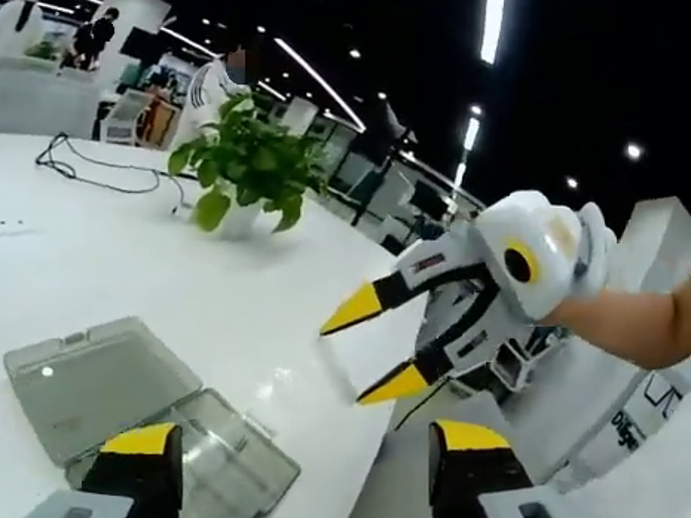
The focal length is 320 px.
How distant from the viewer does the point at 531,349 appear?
233.0 centimetres

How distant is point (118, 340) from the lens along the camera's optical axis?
0.243 m

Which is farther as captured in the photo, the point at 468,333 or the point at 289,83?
the point at 289,83

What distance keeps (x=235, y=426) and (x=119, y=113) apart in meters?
2.854

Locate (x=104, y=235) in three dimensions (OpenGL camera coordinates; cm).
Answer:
(-39.3, 5.0, -40.6)

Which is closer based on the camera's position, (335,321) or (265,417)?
(335,321)

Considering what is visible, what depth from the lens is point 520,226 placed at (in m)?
0.154

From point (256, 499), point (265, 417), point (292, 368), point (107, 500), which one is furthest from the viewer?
point (292, 368)

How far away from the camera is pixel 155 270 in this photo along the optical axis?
1.370 ft

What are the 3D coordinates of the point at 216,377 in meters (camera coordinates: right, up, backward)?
(-0.147, -0.136, -0.319)

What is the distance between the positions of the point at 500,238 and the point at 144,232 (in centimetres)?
56.2

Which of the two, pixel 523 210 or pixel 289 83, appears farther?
pixel 289 83

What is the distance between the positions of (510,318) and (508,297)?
0.050ft

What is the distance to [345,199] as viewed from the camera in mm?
2117

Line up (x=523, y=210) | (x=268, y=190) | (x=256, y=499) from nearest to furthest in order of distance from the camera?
(x=523, y=210)
(x=256, y=499)
(x=268, y=190)

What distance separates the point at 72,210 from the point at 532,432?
2.699m

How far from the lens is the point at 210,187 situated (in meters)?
0.600

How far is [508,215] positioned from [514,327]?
0.084 meters

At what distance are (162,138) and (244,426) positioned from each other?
4815 mm

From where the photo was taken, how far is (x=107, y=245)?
0.391 metres

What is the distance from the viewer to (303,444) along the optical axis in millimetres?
307

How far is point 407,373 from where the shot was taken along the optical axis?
0.194 meters

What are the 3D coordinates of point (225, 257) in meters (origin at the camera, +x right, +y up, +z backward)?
(-0.241, 0.006, -0.598)
